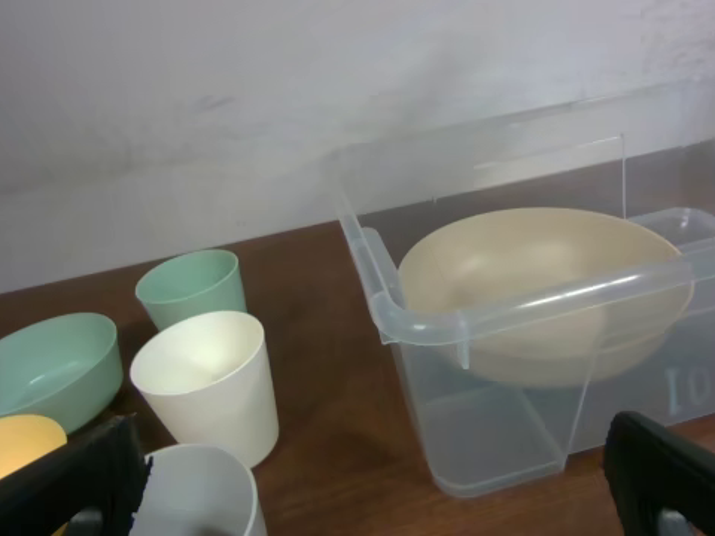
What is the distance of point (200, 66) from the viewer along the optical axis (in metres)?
0.526

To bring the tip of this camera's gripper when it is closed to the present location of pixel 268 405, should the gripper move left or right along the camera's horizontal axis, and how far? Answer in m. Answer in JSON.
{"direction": "left", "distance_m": 0.058}

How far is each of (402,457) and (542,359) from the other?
0.127 m

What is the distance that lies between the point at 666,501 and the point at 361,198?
0.369m

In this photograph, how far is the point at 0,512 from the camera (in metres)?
0.063

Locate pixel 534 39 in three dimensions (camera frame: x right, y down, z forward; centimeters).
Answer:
(21.2, -27.5, 56.9)

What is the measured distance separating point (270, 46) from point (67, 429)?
0.412 meters

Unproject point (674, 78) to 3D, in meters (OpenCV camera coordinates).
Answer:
(0.421, -0.253, 0.620)

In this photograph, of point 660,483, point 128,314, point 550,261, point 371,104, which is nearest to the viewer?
point 660,483

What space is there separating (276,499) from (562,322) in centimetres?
19.6

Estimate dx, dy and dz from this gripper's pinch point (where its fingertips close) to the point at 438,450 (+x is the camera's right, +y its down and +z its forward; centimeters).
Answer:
(3.9, 6.0, 15.2)

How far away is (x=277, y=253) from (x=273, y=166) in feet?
0.353

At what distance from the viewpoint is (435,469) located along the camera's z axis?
25.9 centimetres

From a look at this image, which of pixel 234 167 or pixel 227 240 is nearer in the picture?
pixel 234 167

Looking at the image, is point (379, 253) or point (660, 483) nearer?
point (660, 483)

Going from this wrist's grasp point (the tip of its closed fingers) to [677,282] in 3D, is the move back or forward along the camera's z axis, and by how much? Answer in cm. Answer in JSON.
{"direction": "forward", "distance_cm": 10.0}

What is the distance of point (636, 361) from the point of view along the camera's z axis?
0.232 meters

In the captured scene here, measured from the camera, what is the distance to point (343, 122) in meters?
0.579

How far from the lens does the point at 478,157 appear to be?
0.431 meters

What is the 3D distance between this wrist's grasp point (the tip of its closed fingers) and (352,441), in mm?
235

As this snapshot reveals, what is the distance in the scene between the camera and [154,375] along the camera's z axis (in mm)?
291

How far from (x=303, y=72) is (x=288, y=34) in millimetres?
40

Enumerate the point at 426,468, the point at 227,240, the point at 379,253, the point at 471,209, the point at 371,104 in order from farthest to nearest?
1. the point at 227,240
2. the point at 371,104
3. the point at 471,209
4. the point at 426,468
5. the point at 379,253

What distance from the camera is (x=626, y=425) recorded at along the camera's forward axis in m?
0.086

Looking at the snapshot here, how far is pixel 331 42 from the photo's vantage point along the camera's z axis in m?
0.536

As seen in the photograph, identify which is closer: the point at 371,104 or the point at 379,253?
the point at 379,253

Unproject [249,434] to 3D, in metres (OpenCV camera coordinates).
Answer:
(-0.064, 0.098, 0.288)
